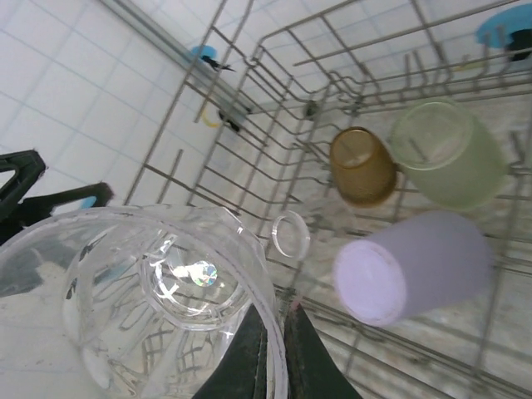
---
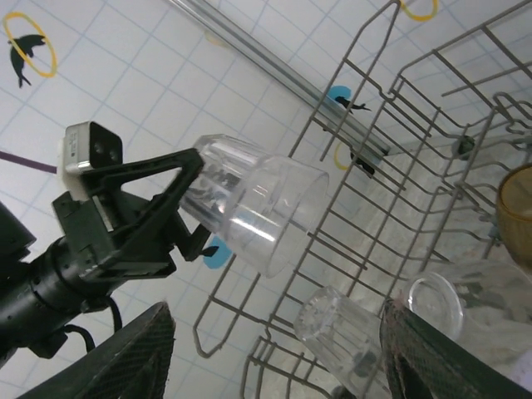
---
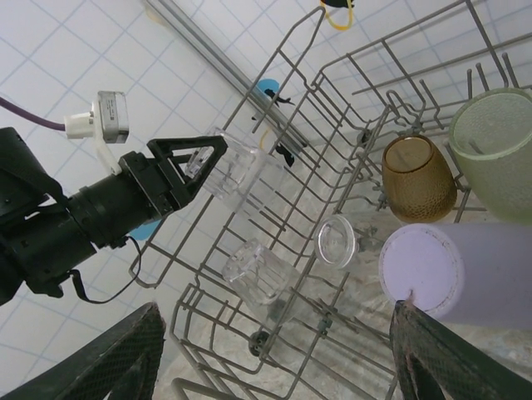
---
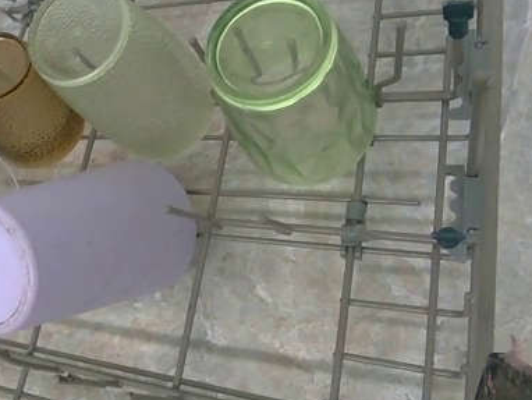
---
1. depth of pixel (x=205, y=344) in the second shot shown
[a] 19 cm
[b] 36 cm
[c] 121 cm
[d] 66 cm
[d]
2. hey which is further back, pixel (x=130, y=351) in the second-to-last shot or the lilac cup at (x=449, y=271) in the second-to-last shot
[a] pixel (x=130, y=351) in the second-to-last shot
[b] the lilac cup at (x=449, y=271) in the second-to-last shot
[b]
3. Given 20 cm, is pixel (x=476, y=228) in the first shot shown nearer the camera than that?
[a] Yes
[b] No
[b]
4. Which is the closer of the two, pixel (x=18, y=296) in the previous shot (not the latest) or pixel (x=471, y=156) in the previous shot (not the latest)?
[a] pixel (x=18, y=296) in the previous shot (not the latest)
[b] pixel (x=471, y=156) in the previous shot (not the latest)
[b]
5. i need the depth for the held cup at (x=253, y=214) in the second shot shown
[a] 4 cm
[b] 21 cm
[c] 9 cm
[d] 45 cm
[b]
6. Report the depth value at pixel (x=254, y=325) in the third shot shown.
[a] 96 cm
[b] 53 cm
[b]
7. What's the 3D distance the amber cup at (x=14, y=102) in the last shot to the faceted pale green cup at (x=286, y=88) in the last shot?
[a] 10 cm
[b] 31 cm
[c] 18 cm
[c]
